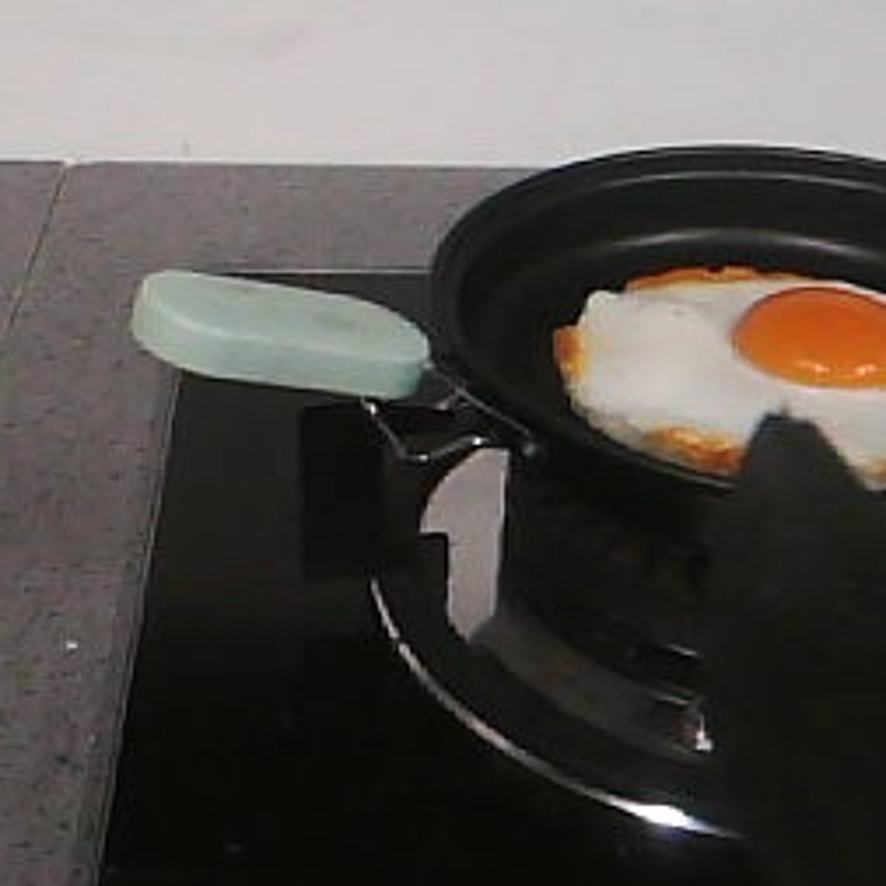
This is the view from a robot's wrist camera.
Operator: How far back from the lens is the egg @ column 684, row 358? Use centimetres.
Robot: 40.2cm
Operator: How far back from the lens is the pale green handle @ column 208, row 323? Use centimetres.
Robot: 34.0cm
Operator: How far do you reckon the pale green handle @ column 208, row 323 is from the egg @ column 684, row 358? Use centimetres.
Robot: 12.7cm
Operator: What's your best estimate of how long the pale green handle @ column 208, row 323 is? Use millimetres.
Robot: 63mm
